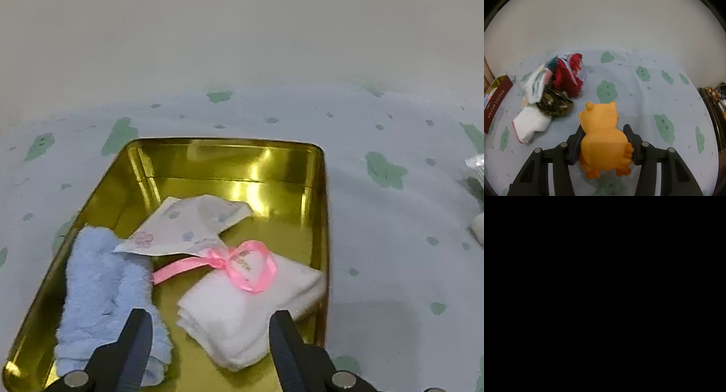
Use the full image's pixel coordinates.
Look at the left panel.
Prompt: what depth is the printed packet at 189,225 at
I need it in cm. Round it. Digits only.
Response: 22

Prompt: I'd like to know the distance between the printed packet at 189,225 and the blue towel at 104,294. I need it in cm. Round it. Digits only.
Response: 7

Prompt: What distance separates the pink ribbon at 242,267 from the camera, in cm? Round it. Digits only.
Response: 20

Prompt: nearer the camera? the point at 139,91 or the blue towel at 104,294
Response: blue towel at 104,294

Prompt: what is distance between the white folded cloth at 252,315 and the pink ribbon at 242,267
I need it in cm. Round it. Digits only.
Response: 3

